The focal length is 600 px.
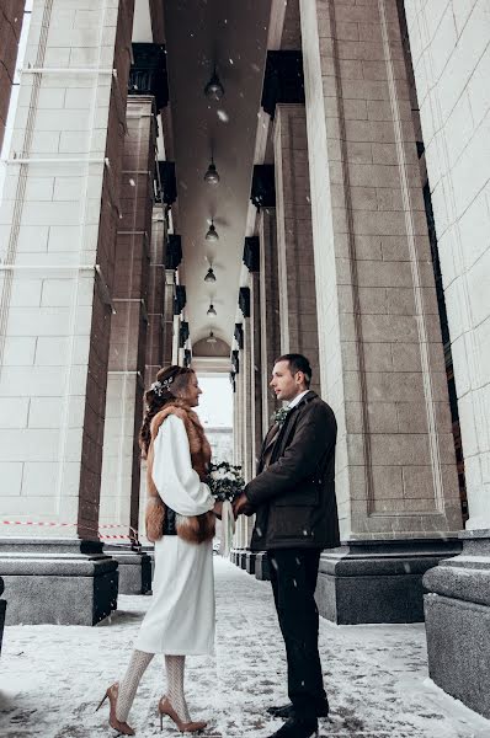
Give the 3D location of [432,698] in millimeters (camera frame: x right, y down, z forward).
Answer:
(1045, 1833, 3326)

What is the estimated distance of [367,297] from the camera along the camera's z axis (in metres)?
7.09

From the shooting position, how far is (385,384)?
269 inches

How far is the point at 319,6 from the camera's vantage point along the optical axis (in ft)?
27.3

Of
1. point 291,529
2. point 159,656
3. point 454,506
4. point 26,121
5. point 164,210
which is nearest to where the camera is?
point 291,529

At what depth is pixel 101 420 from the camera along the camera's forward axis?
26.3 feet

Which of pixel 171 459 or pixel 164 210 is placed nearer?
pixel 171 459

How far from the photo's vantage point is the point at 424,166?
1468 centimetres

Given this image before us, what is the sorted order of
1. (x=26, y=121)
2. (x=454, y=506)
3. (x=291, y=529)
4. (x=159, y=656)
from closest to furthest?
1. (x=291, y=529)
2. (x=159, y=656)
3. (x=454, y=506)
4. (x=26, y=121)

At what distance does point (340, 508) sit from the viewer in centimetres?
686

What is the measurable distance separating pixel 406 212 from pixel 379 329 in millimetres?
1592

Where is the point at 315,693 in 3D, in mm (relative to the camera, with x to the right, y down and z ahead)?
(339, 1556, 2865)

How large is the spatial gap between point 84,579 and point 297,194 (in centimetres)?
869

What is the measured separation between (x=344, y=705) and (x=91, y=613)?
364cm

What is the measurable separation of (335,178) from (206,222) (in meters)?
16.7

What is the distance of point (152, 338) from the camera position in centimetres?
1744

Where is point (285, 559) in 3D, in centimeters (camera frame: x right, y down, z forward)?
(20, 94, 296)

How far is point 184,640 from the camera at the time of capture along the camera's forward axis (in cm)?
285

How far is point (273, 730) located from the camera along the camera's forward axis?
9.51 ft

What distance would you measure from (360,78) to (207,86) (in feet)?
30.3

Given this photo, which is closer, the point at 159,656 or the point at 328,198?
the point at 159,656

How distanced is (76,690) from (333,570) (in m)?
3.18

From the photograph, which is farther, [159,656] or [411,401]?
[411,401]
